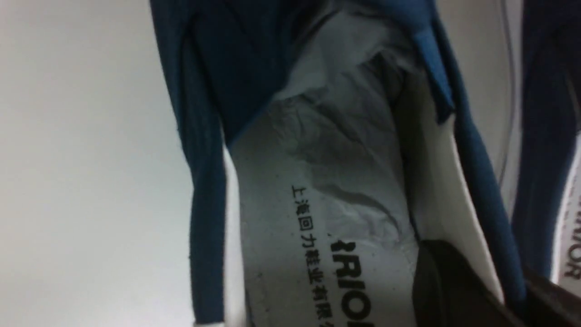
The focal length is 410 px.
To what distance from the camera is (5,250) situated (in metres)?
0.215

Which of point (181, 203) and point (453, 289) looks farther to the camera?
point (181, 203)

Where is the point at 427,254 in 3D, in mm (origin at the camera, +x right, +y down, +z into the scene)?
(35, 22, 108)

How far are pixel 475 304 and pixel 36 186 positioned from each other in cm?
21.6

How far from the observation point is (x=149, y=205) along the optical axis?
0.218 meters

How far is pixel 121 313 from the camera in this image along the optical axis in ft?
0.720

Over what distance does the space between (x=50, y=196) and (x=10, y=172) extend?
24mm

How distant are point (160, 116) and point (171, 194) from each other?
4.1 centimetres

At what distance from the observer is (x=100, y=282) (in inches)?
8.59

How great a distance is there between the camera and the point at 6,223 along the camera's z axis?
0.215m

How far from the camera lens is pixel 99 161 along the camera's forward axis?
216 mm

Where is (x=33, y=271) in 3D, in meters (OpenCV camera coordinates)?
(-0.137, 0.054, 0.216)

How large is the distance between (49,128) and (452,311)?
0.211m

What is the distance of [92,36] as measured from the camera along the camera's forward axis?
21.3 cm

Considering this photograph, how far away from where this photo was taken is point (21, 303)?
0.217 meters

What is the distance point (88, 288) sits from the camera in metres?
0.218

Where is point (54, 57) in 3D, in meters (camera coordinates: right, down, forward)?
(-0.123, -0.057, 0.213)

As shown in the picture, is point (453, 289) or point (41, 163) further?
point (41, 163)

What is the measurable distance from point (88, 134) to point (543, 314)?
0.691ft
